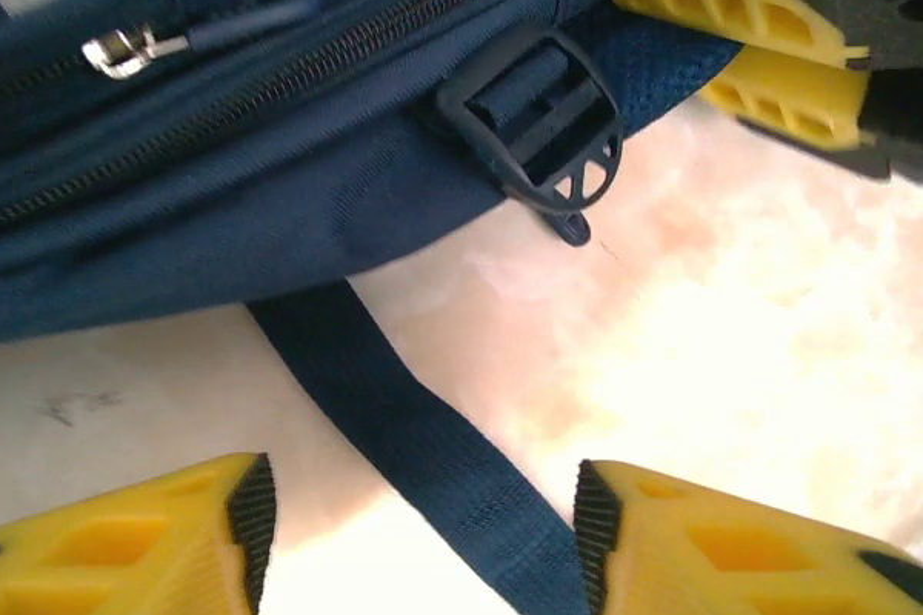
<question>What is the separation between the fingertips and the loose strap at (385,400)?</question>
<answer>5.7 cm</answer>
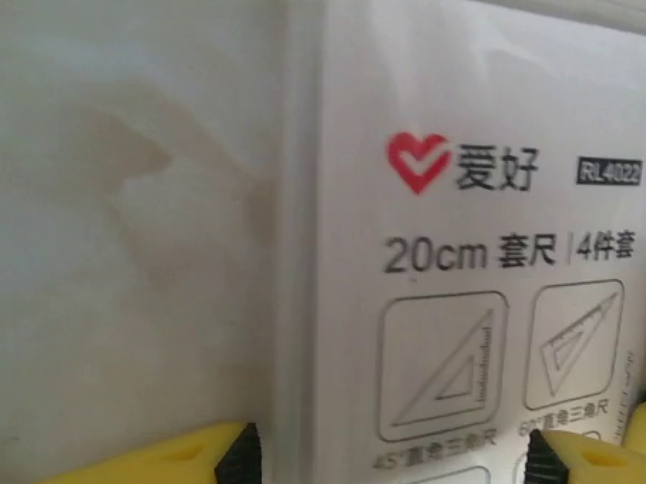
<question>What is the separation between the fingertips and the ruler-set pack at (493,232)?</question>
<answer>4.2 cm</answer>
